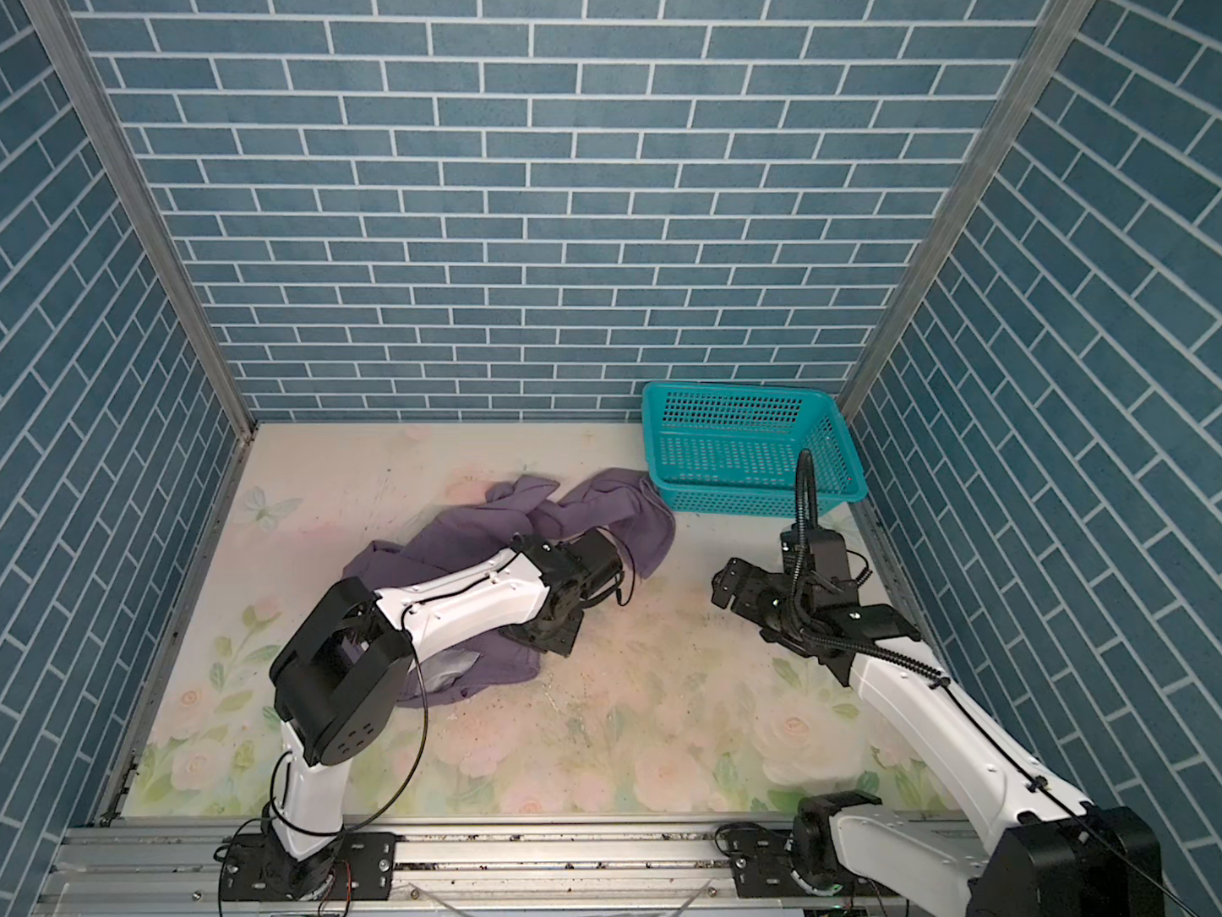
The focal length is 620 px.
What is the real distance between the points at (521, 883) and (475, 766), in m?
0.146
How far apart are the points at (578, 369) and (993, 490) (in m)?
0.663
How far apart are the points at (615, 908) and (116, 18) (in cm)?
121.7
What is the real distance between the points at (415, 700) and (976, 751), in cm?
63.6
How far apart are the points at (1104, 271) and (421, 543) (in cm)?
92.5
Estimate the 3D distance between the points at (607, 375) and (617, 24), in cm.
56.1
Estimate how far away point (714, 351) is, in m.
1.138
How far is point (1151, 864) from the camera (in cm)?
40.1
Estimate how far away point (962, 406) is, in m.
0.929
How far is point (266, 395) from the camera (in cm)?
121.6
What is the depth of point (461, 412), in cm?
126.8
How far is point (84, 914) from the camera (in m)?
0.725
